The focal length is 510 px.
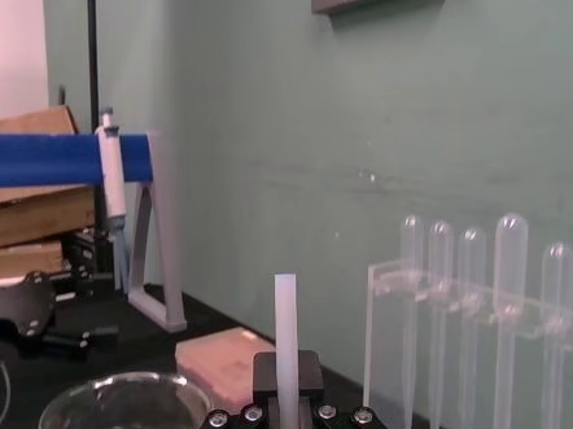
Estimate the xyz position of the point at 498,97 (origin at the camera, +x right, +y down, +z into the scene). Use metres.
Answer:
(0.285, -0.158, 0.696)

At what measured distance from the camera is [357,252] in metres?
0.934

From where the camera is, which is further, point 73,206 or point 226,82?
point 73,206

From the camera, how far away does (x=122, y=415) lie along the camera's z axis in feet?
1.045

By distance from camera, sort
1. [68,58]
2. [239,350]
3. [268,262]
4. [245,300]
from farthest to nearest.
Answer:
1. [68,58]
2. [245,300]
3. [268,262]
4. [239,350]

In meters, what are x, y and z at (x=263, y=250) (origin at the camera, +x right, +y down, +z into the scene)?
(-0.053, 0.081, 1.159)

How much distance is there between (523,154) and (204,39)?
0.853 meters

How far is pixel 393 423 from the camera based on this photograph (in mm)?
354

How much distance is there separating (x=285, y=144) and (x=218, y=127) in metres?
0.265

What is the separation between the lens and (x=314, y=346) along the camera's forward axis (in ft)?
3.481

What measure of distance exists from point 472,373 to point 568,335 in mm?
65

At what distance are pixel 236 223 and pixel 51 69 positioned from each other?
1743mm

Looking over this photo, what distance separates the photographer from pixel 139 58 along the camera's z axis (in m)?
1.566

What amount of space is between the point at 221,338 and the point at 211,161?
0.798 meters

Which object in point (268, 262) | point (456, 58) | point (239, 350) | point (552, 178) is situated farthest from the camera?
point (268, 262)

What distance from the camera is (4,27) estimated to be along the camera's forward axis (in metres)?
2.308

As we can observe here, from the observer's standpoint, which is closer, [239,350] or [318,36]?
[239,350]

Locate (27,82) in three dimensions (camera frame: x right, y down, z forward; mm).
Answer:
(-1282, -654, 2412)

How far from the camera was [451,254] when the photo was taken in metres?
0.309

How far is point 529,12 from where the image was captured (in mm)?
650

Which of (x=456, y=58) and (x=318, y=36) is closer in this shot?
(x=456, y=58)

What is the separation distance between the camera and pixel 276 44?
1039 millimetres

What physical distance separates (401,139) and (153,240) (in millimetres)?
963
